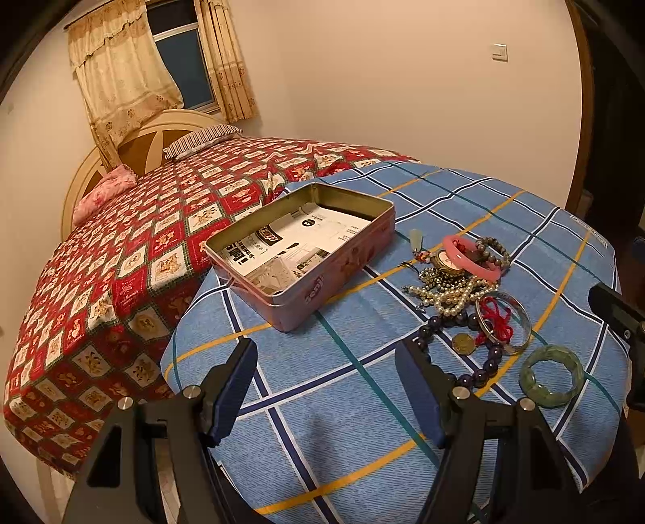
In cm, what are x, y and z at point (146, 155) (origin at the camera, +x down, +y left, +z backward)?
(-102.2, 148.7, -148.1)

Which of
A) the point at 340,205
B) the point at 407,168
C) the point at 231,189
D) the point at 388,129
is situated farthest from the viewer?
the point at 388,129

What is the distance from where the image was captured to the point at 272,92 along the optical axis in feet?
6.187

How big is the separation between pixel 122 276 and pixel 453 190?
0.647m

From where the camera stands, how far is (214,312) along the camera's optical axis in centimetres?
24.8

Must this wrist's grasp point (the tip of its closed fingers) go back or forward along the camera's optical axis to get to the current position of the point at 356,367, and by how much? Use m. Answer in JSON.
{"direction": "forward", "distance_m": 0.057}

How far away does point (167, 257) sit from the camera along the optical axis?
39.2cm

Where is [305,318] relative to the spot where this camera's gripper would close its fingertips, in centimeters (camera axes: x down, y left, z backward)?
(0.4, 1.8, -10.0)

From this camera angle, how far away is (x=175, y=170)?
1.191m

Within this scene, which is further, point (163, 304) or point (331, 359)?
point (163, 304)

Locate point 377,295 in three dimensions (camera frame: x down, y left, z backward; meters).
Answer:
(0.017, -0.053, -0.244)

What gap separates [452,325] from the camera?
201 mm

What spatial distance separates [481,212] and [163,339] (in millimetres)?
616

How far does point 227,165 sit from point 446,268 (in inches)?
35.45

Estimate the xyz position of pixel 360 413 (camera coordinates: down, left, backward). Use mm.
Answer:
(96, -26, -156)

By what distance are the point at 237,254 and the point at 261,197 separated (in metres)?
0.204

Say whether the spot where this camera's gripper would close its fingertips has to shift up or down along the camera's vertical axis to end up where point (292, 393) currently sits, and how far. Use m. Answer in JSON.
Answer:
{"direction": "down", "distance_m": 0.054}

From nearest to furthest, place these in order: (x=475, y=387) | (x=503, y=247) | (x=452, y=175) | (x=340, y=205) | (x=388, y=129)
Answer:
1. (x=475, y=387)
2. (x=503, y=247)
3. (x=340, y=205)
4. (x=452, y=175)
5. (x=388, y=129)

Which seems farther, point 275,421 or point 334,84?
point 334,84

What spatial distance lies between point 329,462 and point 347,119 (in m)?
2.045

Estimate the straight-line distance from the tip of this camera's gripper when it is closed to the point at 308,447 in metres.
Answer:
0.082

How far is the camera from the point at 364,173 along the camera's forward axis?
1.495 feet

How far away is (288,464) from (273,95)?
265.2 centimetres

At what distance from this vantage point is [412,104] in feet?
3.788

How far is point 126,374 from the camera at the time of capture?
1.228 feet

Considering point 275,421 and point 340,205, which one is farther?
point 340,205

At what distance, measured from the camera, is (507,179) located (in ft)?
3.177
